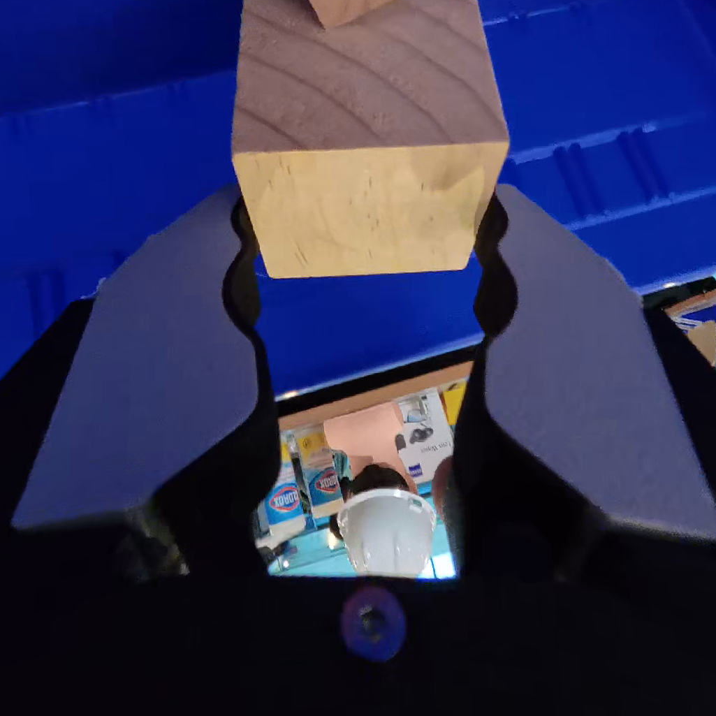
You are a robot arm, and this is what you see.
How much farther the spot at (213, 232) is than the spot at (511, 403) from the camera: 0.027 m.
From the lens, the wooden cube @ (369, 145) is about 0.097 m away.
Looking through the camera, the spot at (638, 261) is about 0.171 m away.
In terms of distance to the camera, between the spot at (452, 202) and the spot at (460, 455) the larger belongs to the spot at (452, 202).
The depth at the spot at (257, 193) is 0.107 m.
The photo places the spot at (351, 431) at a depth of 1.392 m.
